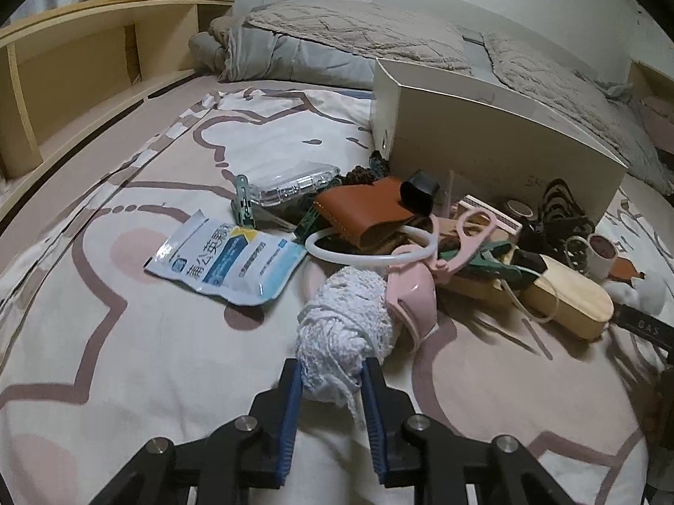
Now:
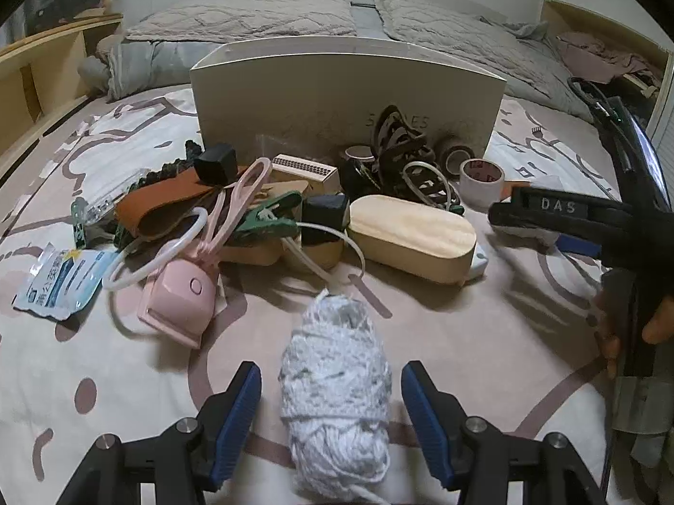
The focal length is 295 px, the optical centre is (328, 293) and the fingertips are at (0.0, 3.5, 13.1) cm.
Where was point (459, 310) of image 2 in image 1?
[589, 362]
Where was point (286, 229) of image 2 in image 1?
[511, 275]
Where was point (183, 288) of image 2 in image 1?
[429, 293]
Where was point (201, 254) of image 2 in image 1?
[440, 270]
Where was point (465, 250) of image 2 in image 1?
[607, 317]
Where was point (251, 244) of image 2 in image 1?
[475, 279]
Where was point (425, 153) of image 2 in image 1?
[583, 231]
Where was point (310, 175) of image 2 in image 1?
[503, 226]
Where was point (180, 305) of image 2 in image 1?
[426, 309]
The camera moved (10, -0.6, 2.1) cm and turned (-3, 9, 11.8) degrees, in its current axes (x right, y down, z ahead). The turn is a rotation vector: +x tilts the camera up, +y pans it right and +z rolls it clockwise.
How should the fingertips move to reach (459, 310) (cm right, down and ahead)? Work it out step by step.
Match in image 1: (589, 362)
Lens distortion: too large to triangulate
Depth ≈ 16.5 cm
Right of the camera ≈ 7.9 cm
Down from the camera ≈ 1.0 cm
From the fingertips = (right, down, depth) − fingertips = (7.9, 1.0, 16.5) − (0.0, 3.5, 13.1) = (7.9, -2.5, 3.4) cm
Would the fingertips close on that exact spot? no
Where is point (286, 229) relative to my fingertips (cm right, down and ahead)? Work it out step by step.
Match in image 1: (511, 275)
Lens distortion: too large to triangulate
Depth ≈ 14.6 cm
Right of the camera = (x − centre x) × depth / focal length = (286 − 328) × 14.6 / 295 = -2.1 cm
Down from the camera = (y − centre y) × depth / focal length = (229 − 293) × 14.6 / 295 = -3.2 cm
From the fingertips = (right, down, depth) − fingertips = (-2.1, -3.2, 14.6) − (0.0, 3.5, 13.1) = (-2.1, -6.7, 1.5) cm
Would the fingertips close on that exact spot? no
